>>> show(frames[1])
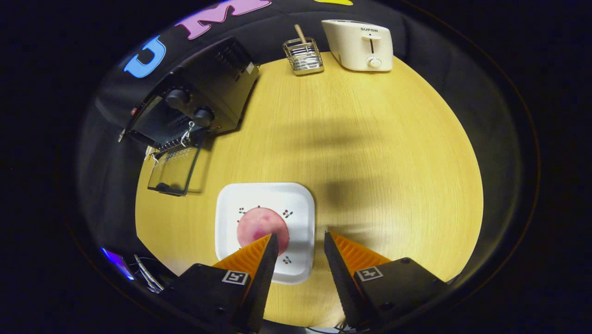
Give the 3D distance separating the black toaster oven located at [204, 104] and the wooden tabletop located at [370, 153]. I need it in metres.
0.27 m
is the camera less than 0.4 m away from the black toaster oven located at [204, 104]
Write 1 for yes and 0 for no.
1
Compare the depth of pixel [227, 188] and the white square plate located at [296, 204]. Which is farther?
pixel [227, 188]
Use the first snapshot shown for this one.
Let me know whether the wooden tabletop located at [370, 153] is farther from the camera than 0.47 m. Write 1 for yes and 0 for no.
0
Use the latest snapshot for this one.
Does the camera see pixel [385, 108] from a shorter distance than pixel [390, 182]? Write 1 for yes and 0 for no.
0
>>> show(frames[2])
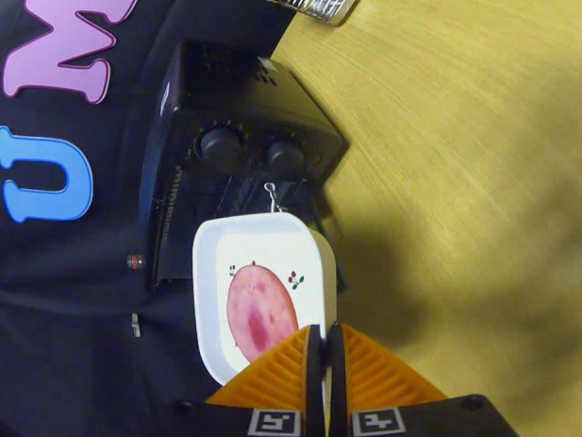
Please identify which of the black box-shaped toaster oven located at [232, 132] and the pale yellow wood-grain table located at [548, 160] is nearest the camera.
the pale yellow wood-grain table
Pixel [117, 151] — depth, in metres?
0.67 m
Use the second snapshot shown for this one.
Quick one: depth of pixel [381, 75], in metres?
0.29 m
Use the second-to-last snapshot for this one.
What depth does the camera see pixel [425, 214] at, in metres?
0.15 m
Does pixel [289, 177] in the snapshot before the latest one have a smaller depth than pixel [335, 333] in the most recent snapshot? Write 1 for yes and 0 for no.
0
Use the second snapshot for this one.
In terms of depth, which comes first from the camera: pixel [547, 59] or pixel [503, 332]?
pixel [547, 59]
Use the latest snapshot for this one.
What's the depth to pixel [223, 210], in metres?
0.34 m
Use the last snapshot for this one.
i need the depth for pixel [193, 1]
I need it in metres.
0.45 m
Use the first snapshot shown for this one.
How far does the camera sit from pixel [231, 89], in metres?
0.23 m
